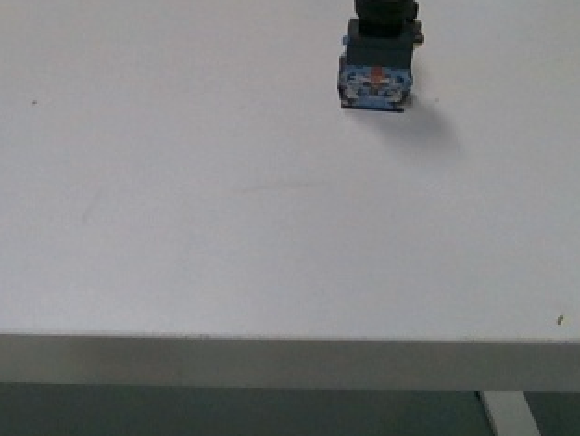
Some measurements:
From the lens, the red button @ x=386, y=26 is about thirty-four centimetres away.
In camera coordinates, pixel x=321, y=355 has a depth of twenty-five centimetres.
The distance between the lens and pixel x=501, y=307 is twenty-seven centimetres.
